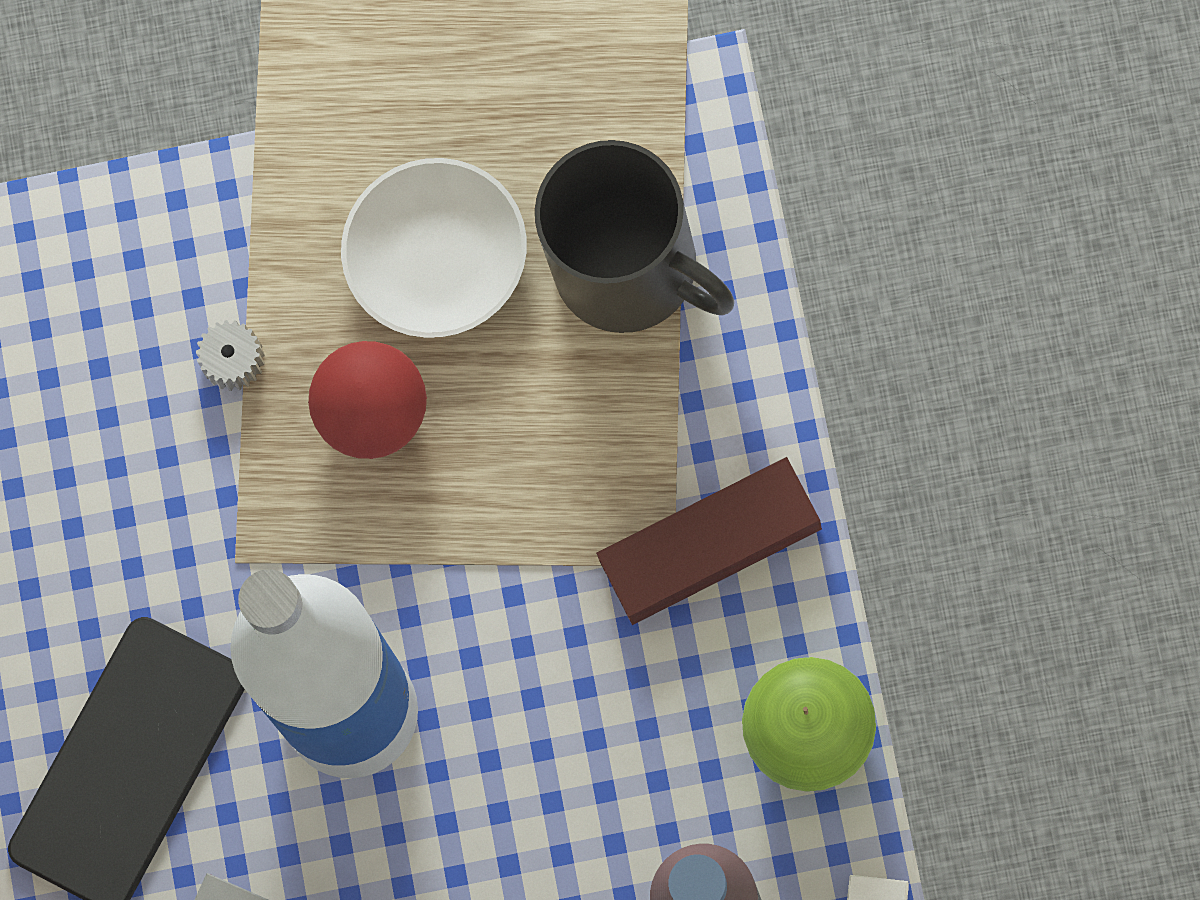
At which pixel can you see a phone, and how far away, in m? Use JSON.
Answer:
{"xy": [127, 763], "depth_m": 2.688}

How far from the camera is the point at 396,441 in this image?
2.682 meters

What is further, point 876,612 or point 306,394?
point 876,612

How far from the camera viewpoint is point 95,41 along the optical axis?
147.65 inches

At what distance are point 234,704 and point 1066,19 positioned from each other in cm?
123.6

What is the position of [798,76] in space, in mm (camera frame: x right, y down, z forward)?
(153, -289, 3692)

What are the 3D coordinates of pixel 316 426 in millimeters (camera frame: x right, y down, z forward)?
(-160, -13, 2689)

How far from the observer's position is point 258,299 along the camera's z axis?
275.3 centimetres

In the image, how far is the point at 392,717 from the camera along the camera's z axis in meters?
2.612

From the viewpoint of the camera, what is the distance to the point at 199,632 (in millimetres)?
2711

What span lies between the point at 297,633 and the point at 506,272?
37.2 centimetres

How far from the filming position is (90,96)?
374.0cm

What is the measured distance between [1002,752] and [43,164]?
0.878 meters

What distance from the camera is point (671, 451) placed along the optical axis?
8.890 feet

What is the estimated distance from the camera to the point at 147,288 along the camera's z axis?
2763mm

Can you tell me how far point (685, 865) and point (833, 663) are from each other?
182 millimetres

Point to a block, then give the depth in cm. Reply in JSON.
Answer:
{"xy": [709, 540], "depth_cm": 267.1}

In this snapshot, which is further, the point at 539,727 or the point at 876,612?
the point at 876,612
